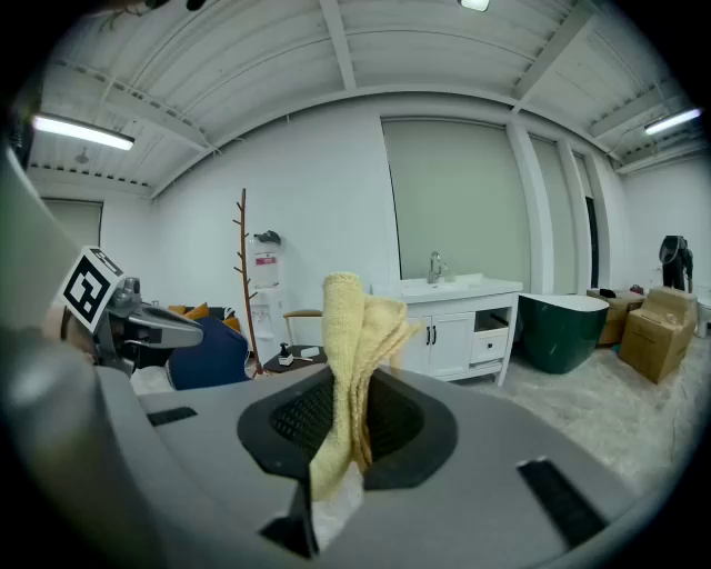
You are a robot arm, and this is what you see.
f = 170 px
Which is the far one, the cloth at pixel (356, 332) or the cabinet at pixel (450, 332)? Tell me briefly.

Farther: the cabinet

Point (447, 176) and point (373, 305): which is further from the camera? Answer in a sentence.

Point (447, 176), it's more distant.

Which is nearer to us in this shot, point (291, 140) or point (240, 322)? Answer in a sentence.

Point (291, 140) is nearer the lens.

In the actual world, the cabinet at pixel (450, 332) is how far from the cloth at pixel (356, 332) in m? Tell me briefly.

1.10 meters or so.

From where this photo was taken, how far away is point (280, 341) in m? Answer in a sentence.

It's roughly 1.37 meters from the lens.

